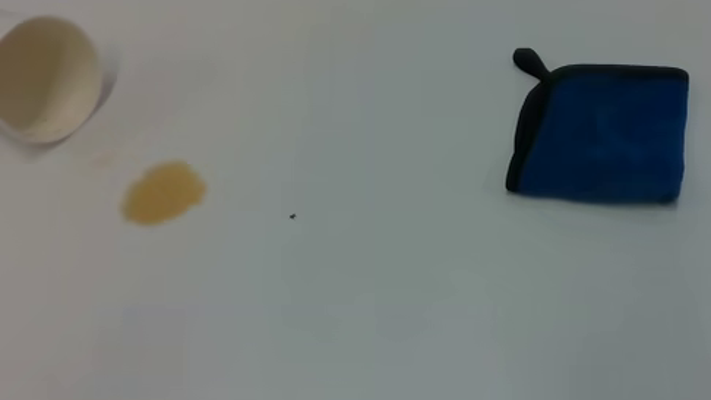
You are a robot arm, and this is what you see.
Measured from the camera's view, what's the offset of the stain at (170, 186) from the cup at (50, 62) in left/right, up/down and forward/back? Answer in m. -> right 0.095 m; down 0.093 m; back 0.029 m
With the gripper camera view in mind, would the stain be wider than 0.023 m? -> yes
